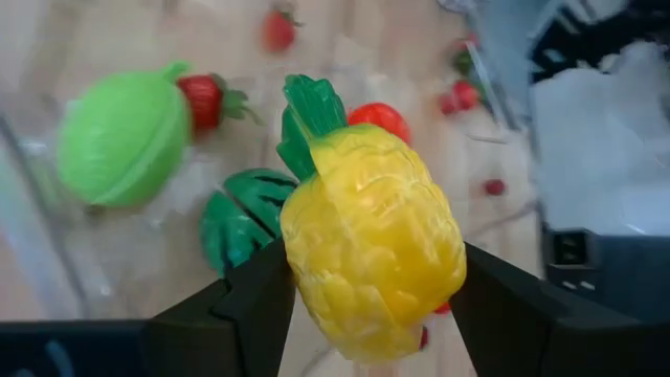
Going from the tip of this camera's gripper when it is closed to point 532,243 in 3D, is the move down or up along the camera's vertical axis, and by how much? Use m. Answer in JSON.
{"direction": "down", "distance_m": 0.043}

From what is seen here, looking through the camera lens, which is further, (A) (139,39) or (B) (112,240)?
(A) (139,39)

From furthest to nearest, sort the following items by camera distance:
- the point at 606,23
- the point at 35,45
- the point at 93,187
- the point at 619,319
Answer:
the point at 606,23 > the point at 35,45 > the point at 93,187 > the point at 619,319

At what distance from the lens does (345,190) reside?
0.076 metres

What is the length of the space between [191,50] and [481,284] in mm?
225

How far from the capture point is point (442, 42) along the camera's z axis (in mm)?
395

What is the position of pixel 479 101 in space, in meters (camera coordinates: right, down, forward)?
(0.172, -0.110, 0.409)

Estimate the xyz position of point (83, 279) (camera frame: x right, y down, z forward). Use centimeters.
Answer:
(-12.5, 4.3, 16.5)

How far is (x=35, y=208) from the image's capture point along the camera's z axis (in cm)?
16.1

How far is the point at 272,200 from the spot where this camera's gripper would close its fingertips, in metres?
0.075

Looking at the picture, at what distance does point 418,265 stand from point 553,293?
0.027m

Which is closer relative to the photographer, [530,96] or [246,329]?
[246,329]

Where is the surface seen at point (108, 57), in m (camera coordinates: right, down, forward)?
(-0.132, -0.078, 0.194)

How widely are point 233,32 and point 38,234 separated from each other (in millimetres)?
173

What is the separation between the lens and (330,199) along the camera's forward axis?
0.076 meters

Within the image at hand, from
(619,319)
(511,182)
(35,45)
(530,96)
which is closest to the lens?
(619,319)

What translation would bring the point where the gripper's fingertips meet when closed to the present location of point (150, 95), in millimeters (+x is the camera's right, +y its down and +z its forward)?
(-100, -65, 52)

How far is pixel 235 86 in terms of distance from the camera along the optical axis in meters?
0.235

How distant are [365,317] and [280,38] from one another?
9.36 inches

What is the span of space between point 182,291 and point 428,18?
0.379 meters

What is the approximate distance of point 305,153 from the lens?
94 millimetres

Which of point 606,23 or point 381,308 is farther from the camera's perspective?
point 606,23

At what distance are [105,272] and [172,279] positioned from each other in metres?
0.032

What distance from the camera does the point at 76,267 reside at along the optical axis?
165 mm

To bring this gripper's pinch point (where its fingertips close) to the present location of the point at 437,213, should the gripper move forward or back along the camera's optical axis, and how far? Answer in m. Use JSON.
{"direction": "back", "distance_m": 0.032}

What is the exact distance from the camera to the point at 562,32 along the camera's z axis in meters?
0.608

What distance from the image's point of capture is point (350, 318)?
2.90 inches
